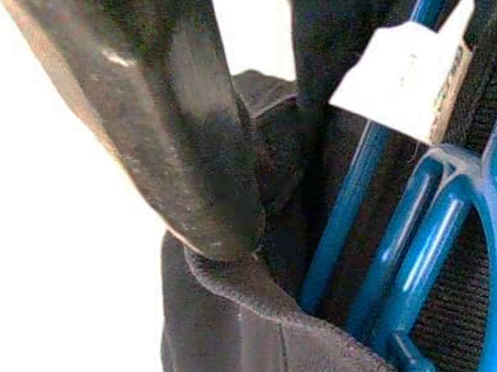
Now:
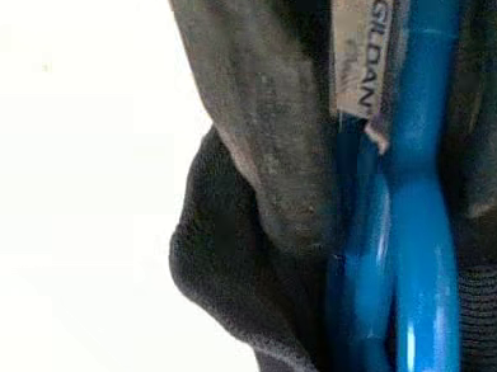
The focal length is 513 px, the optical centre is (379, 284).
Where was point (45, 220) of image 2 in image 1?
out of view
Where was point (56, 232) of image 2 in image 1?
[3, 257]
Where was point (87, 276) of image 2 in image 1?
[41, 298]
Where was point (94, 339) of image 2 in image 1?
[56, 363]
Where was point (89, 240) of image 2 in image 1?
[40, 261]
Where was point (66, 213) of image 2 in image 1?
[12, 236]
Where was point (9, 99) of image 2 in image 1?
out of view
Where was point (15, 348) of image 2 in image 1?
out of view
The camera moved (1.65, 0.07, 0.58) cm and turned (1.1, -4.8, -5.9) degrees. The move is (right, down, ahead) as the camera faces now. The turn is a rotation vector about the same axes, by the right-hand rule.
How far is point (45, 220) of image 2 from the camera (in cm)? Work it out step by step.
In image 1: out of view, so can't triangulate
Depth by eye ≈ 80.3 cm
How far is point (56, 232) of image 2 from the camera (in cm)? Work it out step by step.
In image 1: (3, 257)
Lens distortion: too large to triangulate
Depth by eye ≈ 81.8 cm
